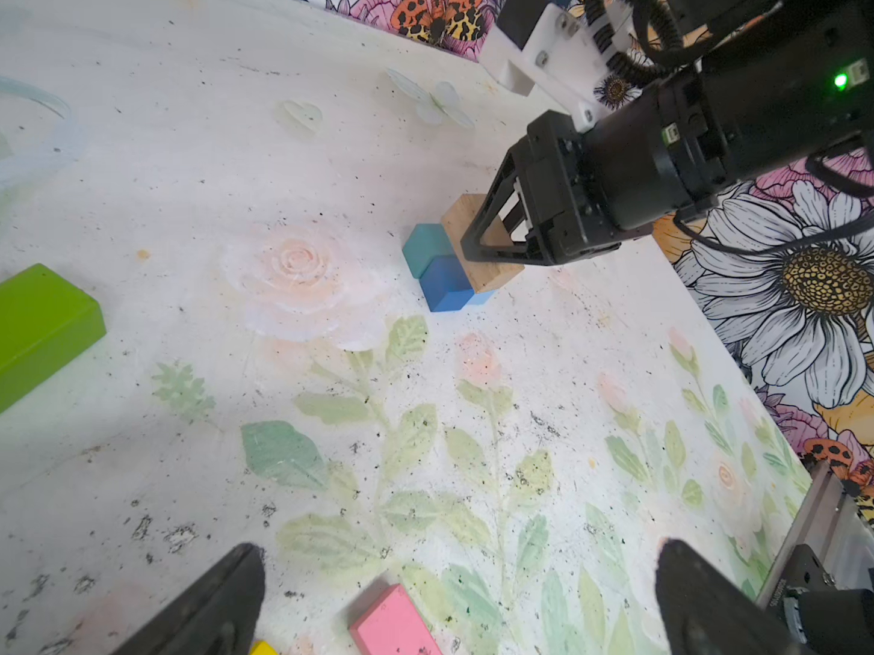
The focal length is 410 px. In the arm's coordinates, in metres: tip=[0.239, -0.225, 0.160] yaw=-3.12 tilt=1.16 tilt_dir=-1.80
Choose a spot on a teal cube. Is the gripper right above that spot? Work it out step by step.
Teal cube: pixel (424, 248)
Going straight down, the gripper lands at: (308, 615)
Offset right in the picture ≈ 0.036 m
Offset up in the picture ≈ 0.230 m
Picture right, in the arm's axes = (cos(yaw), sin(yaw)) = (cos(-3.12), sin(-3.12)) = (-1.000, -0.022)
Picture up, in the arm's axes = (-sin(yaw), cos(yaw)) = (0.022, -1.000)
Move = offset right × picture right + offset up × picture up = 0.036 × (-1.000, -0.022) + 0.230 × (0.022, -1.000) = (-0.031, -0.231) m
New position = tip + move = (0.239, -0.225) + (-0.031, -0.231) = (0.208, -0.456) m
Distance to move = √((-0.031)² + (-0.231)²) = 0.233 m
Lined up (within 0.02 m)? 0.233 ≥ 0.02, so no
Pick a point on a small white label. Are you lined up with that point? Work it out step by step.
Small white label: pixel (673, 135)
Going straight down, the gripper lands at: (308, 615)
Offset right in the picture ≈ 0.079 m
Offset up in the picture ≈ 0.159 m
Picture right, in the arm's axes = (cos(yaw), sin(yaw)) = (cos(-3.12), sin(-3.12)) = (-1.000, -0.022)
Picture up, in the arm's axes = (-sin(yaw), cos(yaw)) = (0.022, -1.000)
Move = offset right × picture right + offset up × picture up = 0.079 × (-1.000, -0.022) + 0.159 × (0.022, -1.000) = (-0.076, -0.161) m
New position = tip + move = (0.239, -0.225) + (-0.076, -0.161) = (0.163, -0.386) m
Distance to move = √((-0.076)² + (-0.161)²) = 0.178 m
Lined up (within 0.02 m)? 0.178 ≥ 0.02, so no
